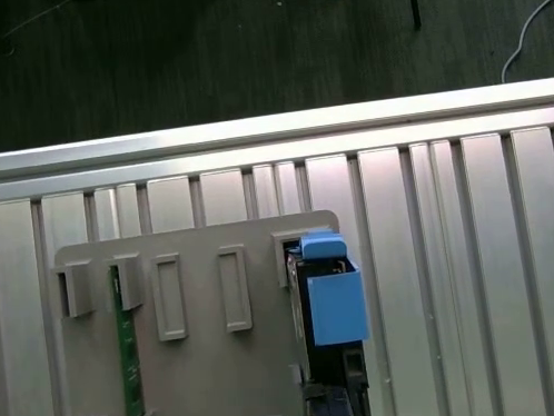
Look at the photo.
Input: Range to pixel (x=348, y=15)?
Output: 118.3 cm
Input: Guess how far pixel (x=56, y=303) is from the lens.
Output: 29.6 cm
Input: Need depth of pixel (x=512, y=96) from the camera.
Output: 32.7 cm
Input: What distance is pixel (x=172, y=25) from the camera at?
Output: 118.5 cm
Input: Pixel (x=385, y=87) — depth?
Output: 116.1 cm
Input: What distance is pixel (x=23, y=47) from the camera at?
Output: 119.2 cm
